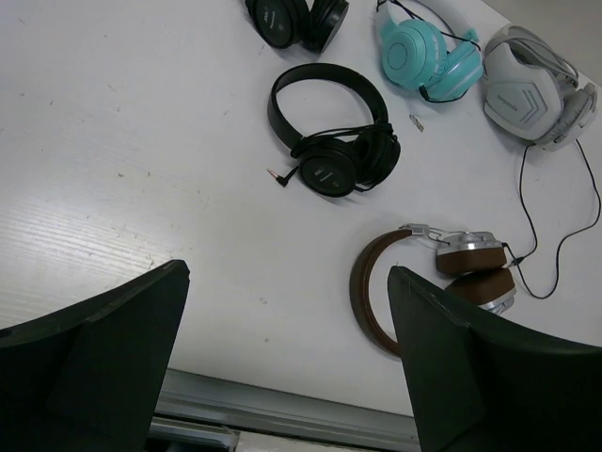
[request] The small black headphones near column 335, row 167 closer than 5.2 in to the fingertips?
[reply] nope
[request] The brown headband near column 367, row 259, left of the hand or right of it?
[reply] right
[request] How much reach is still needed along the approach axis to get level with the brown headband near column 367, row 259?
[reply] about 16.7 cm
